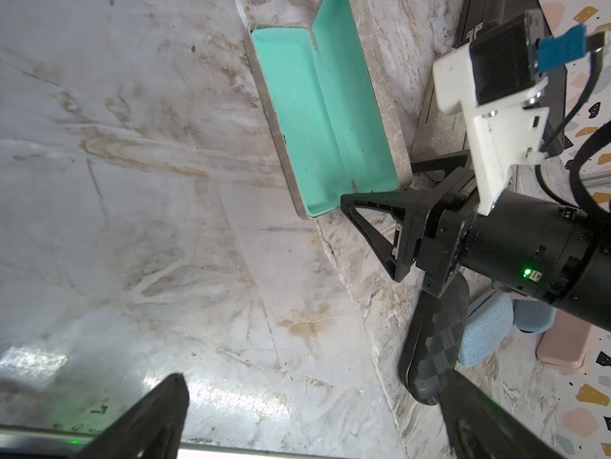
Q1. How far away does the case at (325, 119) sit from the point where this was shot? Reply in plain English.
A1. The depth is 10.5 in.

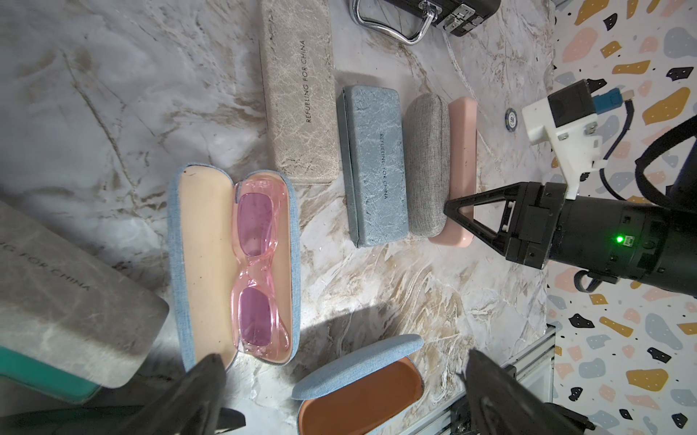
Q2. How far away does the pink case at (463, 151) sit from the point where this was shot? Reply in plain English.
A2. The depth is 11.5 in.

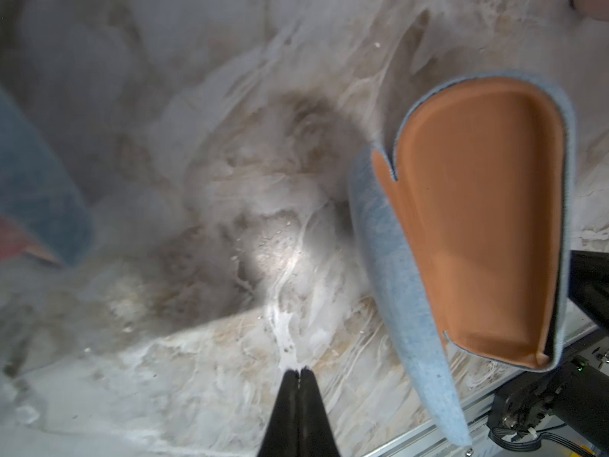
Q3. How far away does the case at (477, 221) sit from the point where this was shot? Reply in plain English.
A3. The depth is 4.4 in.

